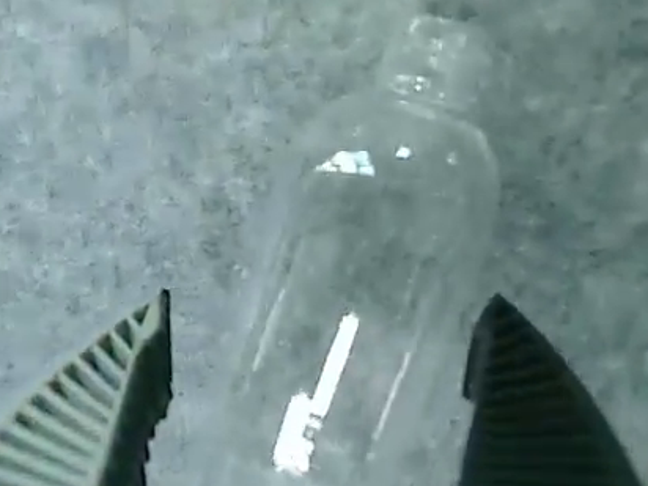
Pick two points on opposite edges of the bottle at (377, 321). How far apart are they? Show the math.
Real span ~ 4.4 cm
Edge pixels: (260, 294), (453, 339)
Apparent span = sqrt((453 - 260)**2 + (339 - 294)**2) = 198 px
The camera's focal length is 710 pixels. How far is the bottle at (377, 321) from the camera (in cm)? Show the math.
Depth = focal length * real span / apparent span = 710 * 4.4 / 198 = 15.8 cm
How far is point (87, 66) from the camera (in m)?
0.172
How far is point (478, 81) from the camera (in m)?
0.151
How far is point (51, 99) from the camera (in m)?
0.175
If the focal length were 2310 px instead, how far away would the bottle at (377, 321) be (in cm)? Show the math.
Depth = focal length * real span / apparent span = 2310 * 4.4 / 198 = 51.3 cm
